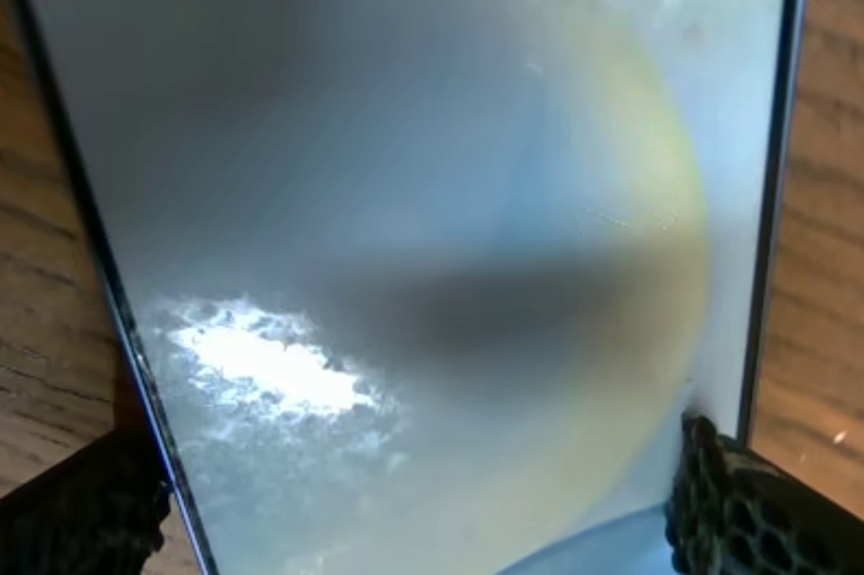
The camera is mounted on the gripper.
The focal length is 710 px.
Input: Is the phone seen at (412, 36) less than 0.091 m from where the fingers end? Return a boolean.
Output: true
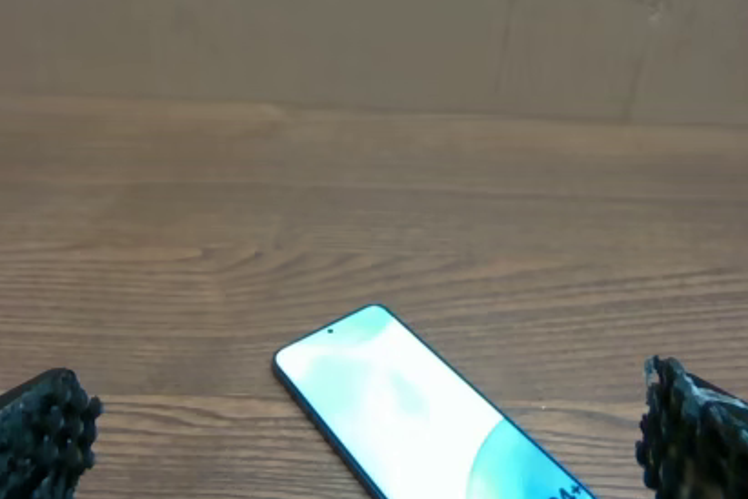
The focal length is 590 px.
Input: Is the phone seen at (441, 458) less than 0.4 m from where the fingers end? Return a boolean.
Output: true
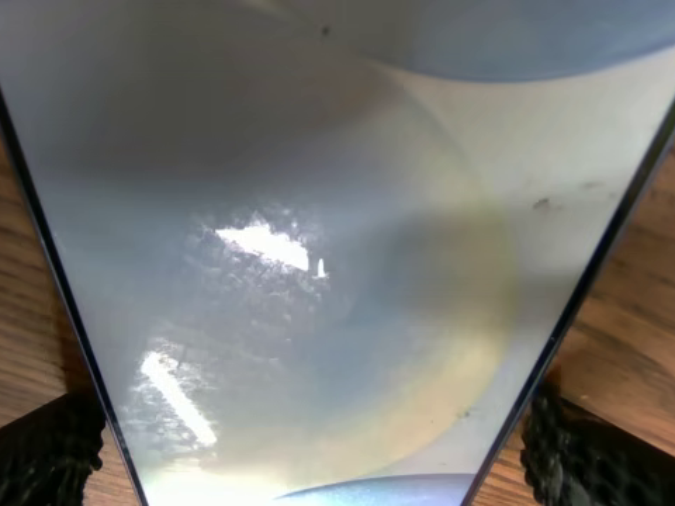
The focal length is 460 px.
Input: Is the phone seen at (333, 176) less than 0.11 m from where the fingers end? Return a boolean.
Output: true
